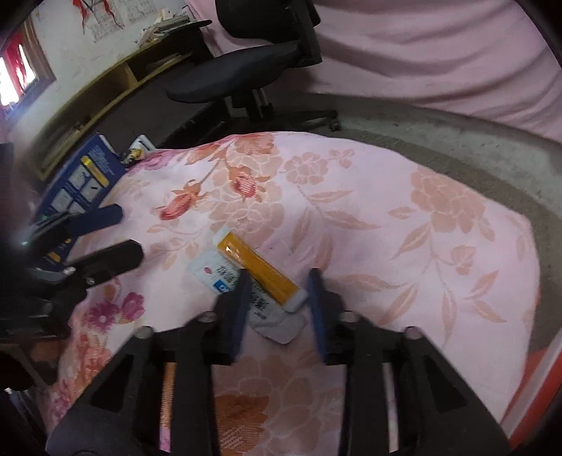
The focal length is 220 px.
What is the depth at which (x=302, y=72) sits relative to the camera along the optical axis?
2.405 ft

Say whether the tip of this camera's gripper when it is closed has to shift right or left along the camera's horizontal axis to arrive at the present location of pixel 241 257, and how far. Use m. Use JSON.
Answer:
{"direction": "left", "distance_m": 0.022}

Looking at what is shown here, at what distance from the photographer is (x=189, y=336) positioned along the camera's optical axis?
6.5 cm

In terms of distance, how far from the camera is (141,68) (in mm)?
571

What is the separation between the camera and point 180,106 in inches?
39.56

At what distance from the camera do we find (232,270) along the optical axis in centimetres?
12.3

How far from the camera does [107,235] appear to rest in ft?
0.507

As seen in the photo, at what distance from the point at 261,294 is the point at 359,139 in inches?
37.34

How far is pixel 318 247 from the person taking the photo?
12.2 cm

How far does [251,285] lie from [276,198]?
0.064m

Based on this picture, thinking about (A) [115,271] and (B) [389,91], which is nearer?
(A) [115,271]

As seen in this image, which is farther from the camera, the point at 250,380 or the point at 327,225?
the point at 327,225

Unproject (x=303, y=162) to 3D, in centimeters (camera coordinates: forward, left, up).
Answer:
(16.0, -2.0, 4.7)

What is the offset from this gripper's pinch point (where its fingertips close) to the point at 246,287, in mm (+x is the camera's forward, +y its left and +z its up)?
(-26, 16, 5)

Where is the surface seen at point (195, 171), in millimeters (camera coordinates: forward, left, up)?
(187, 76, 49)

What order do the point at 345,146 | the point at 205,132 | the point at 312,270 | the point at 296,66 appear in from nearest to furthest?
the point at 312,270
the point at 345,146
the point at 296,66
the point at 205,132

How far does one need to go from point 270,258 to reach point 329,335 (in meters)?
0.063

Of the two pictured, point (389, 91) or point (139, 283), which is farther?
point (389, 91)

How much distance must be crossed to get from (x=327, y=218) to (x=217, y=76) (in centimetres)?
47.1

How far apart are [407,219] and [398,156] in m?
0.056

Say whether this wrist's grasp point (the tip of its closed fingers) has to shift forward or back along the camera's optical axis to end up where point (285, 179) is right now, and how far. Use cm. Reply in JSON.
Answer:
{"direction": "forward", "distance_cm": 2.6}

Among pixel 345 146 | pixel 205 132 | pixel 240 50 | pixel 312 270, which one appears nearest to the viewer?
pixel 312 270

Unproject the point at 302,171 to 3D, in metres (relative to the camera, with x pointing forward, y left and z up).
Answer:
(0.155, -0.018, 0.039)

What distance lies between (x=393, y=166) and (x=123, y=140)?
1.104m

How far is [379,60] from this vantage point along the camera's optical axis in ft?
1.709

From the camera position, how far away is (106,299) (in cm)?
11.2

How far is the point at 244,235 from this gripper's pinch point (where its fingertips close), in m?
0.037
